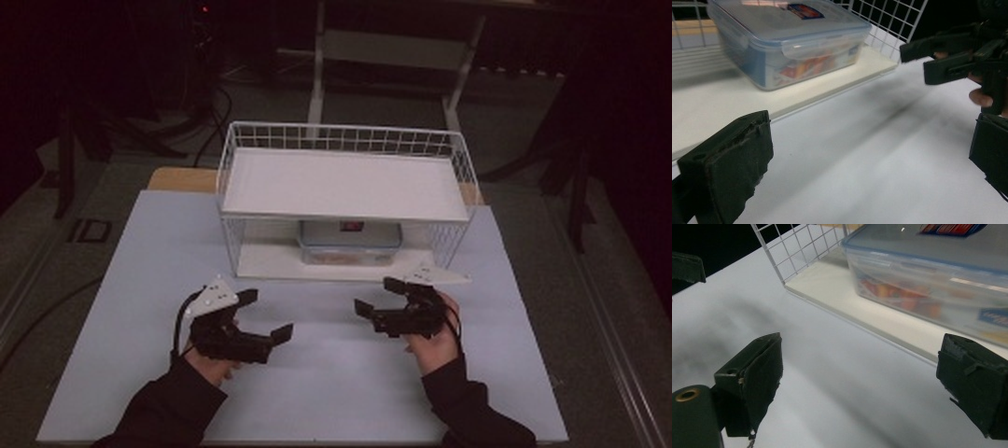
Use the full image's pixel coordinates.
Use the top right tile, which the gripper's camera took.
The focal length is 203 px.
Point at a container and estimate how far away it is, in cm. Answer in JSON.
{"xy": [789, 42], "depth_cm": 21.4}
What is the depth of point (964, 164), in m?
0.261
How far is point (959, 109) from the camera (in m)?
0.365
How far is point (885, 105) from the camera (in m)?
0.315
